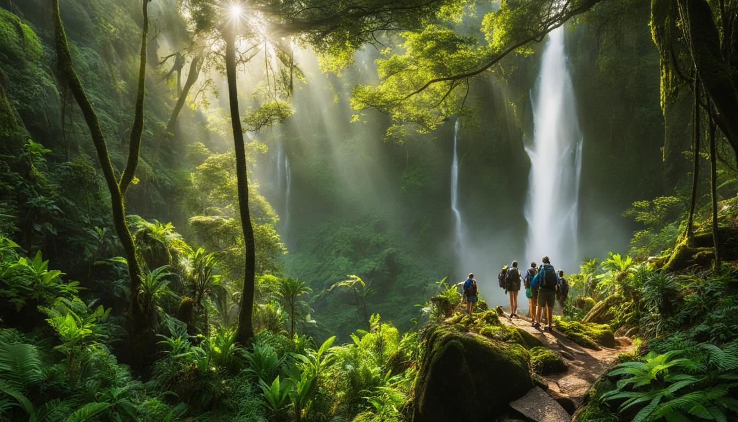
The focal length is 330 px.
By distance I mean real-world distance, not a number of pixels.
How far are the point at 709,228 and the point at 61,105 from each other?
62.7 ft

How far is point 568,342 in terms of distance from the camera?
21.3 ft

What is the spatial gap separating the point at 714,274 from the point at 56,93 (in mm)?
18684

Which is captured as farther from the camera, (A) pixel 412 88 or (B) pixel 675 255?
(A) pixel 412 88

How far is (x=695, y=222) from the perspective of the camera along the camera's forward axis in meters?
9.65

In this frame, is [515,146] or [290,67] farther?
[515,146]

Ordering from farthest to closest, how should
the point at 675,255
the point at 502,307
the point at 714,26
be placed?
the point at 502,307 → the point at 675,255 → the point at 714,26

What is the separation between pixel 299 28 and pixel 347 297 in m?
25.5

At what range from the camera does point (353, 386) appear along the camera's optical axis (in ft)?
20.0

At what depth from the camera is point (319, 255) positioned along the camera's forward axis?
116 feet

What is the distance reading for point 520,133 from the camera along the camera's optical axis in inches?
1112

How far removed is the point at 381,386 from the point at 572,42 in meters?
31.4

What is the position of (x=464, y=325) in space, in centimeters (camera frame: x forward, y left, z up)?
(617, -180, -216)

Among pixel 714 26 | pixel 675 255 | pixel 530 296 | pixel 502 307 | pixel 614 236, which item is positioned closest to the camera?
pixel 714 26

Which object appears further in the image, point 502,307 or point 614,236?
point 614,236

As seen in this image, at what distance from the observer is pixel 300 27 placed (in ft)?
25.5

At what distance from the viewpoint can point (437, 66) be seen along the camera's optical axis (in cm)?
835

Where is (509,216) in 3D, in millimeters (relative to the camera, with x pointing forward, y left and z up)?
(30953, -13372, -495)

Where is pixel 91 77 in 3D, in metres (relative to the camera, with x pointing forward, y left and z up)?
(14.89, 12.68, 6.08)

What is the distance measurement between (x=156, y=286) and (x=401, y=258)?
85.7ft

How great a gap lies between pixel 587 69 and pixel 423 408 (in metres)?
30.5

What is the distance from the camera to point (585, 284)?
45.1ft

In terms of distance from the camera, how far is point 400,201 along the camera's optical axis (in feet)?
124
